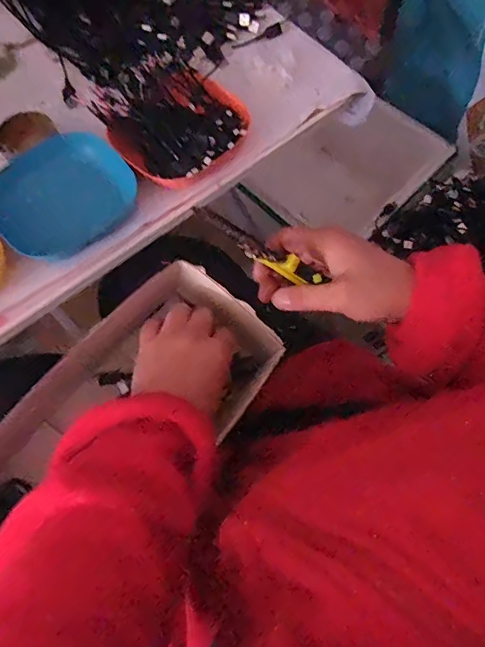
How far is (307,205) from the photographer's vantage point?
1052 millimetres

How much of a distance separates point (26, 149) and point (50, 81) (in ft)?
0.421

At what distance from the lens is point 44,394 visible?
0.465 m

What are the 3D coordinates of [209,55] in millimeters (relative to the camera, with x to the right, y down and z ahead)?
(-39, -335, 587)

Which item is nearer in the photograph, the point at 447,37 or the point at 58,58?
the point at 58,58

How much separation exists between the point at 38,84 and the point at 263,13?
0.296m

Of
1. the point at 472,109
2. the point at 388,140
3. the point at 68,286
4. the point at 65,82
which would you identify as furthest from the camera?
the point at 388,140

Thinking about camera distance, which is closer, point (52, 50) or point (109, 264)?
point (109, 264)

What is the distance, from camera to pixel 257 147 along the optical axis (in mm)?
532

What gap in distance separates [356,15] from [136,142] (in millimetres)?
740

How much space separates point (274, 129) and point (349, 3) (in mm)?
646

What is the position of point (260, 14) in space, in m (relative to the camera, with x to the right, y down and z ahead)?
(0.025, -0.402, 0.602)

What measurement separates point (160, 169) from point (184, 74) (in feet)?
0.488

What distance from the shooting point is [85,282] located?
510 mm

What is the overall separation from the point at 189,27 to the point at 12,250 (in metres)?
0.362

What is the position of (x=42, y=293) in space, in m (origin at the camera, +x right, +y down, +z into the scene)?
(-0.195, -0.032, 0.494)

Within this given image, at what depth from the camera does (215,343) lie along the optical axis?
1.317 feet

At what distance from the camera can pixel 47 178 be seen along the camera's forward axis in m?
0.515

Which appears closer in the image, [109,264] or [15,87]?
[109,264]

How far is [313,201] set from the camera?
1048 mm

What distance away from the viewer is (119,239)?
51.6 centimetres

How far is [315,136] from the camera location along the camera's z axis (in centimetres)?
97.5

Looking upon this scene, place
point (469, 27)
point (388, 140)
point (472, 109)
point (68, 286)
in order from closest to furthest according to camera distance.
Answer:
point (68, 286) → point (469, 27) → point (472, 109) → point (388, 140)
